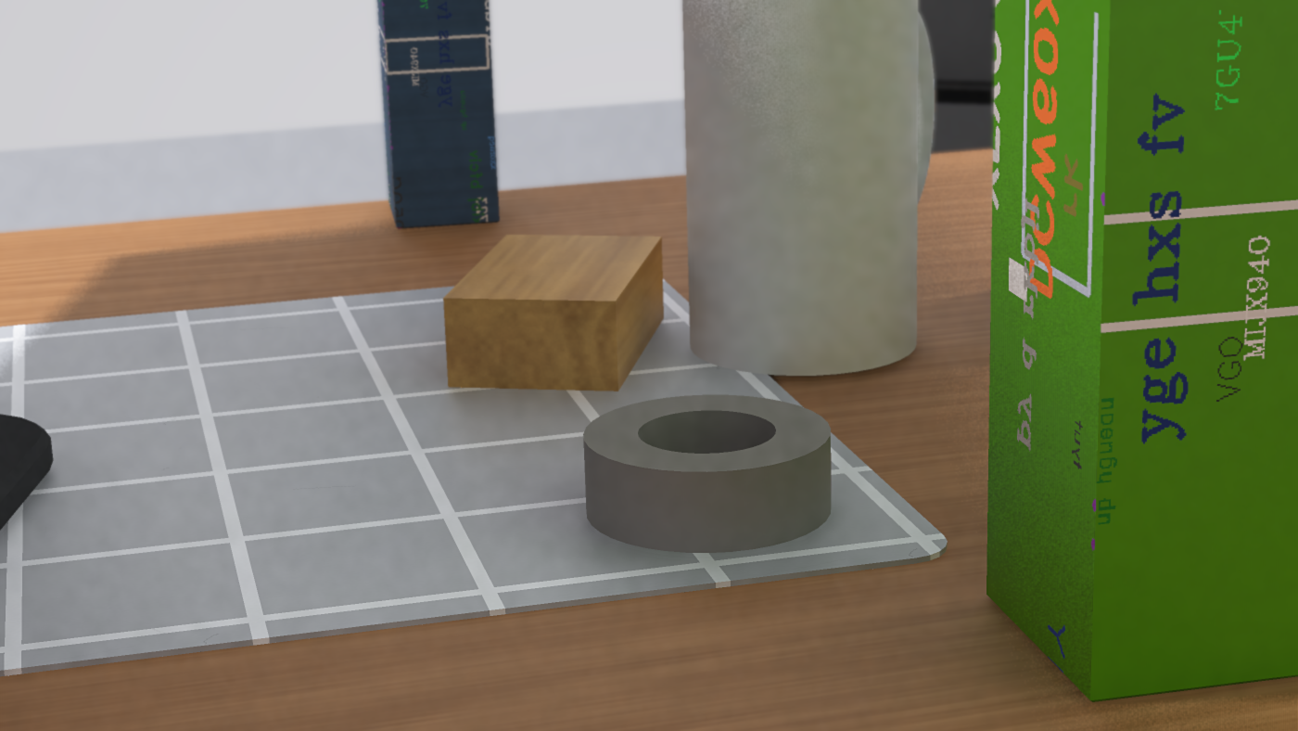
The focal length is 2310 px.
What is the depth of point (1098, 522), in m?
0.424
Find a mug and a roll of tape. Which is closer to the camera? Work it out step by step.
Mug: at (805, 181), depth ≈ 62.4 cm
Roll of tape: at (707, 486), depth ≈ 50.7 cm
Comparison: 50.7 < 62.4
Answer: roll of tape
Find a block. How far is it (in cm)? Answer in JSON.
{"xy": [554, 313], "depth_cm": 62.7}
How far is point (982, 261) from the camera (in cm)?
76.5
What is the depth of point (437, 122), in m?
0.825
